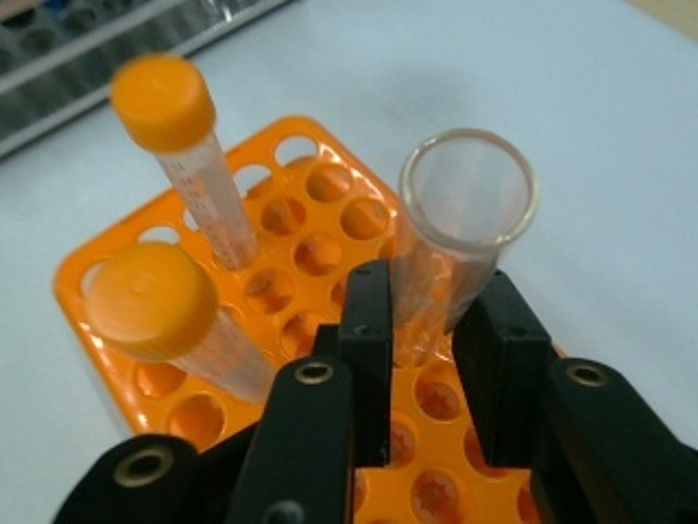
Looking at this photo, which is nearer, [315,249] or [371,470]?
[371,470]

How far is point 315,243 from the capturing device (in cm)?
18.3

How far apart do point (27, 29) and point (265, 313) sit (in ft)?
0.688

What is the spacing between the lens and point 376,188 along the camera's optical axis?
0.189 meters

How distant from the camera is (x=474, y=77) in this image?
28.0 cm

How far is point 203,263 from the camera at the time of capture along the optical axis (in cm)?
18.1

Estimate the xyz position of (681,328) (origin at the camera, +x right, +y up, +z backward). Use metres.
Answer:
(0.149, -0.030, -0.204)

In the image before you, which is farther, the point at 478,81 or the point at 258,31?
the point at 258,31

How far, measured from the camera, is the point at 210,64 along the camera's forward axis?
0.979 ft

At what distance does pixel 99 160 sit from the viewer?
0.887ft

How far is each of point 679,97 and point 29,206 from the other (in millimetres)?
366

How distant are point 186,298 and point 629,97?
0.282 metres

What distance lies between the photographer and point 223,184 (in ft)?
0.441

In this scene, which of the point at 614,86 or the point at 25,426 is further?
the point at 614,86

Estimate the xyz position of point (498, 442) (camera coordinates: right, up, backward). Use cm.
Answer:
(2.4, -2.9, -7.6)

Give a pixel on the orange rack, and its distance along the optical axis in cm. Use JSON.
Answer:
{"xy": [289, 247], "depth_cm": 18.0}

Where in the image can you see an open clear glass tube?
(452, 234)

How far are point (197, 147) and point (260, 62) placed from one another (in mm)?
207

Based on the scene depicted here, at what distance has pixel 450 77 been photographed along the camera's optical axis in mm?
281
